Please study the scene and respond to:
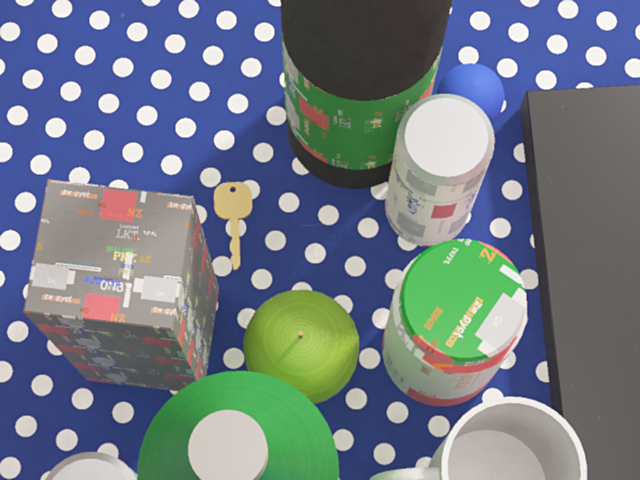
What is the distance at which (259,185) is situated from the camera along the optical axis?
34.66 inches

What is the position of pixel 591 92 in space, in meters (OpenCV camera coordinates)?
(0.170, -0.092, 0.865)

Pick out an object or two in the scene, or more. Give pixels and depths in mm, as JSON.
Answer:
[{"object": "jar", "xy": [453, 321], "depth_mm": 714}, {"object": "can", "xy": [437, 168], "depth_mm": 743}]

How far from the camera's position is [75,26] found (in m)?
0.909

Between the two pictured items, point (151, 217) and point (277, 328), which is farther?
point (277, 328)

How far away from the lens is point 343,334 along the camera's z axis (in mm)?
799

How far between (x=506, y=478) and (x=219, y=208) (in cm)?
24.3

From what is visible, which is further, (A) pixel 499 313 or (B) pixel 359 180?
(B) pixel 359 180

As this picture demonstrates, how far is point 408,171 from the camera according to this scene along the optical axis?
2.464ft

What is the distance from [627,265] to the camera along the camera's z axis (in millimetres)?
835

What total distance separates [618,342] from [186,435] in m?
0.348

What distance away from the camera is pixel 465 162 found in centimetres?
74.4

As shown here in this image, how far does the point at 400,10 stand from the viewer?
0.645m

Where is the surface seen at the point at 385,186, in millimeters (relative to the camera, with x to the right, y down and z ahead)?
(42, -34, 881)

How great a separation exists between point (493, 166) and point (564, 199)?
0.059 metres

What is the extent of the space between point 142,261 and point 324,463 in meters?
0.142

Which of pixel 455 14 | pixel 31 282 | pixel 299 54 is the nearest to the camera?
pixel 31 282

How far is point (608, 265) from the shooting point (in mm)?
835
